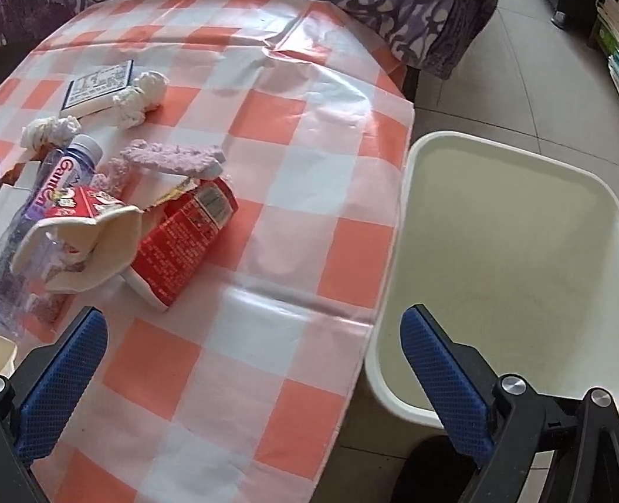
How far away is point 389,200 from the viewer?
253mm

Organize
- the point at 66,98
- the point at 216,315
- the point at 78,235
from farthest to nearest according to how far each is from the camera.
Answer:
the point at 66,98
the point at 216,315
the point at 78,235

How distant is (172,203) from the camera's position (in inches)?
8.43

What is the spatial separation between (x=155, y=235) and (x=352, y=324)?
13.3 cm

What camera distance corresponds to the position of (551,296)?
1.138 ft

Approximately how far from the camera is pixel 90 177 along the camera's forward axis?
0.821ft

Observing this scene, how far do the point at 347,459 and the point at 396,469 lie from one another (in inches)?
2.74

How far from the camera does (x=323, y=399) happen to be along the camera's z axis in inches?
8.07

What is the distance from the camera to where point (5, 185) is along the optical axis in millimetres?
246

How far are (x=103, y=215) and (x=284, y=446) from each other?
0.17 metres

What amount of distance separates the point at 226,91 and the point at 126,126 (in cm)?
10.3

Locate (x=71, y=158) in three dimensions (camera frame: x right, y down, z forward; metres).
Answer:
(-0.188, -0.071, 0.235)

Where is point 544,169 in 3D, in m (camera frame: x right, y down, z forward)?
(0.214, -0.065, 0.270)

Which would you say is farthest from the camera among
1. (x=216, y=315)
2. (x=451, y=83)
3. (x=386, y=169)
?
(x=451, y=83)

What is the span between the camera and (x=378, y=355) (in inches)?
8.57

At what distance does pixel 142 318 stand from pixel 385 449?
36.2 centimetres

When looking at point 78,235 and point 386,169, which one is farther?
point 386,169

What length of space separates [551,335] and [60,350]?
425mm

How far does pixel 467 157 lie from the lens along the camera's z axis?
28.8cm

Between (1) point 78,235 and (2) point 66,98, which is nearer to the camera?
(1) point 78,235

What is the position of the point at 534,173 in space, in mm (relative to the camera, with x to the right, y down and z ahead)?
(206, -62, 276)

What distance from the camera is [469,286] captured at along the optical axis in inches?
15.81

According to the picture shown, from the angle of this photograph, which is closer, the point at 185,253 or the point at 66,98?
the point at 185,253
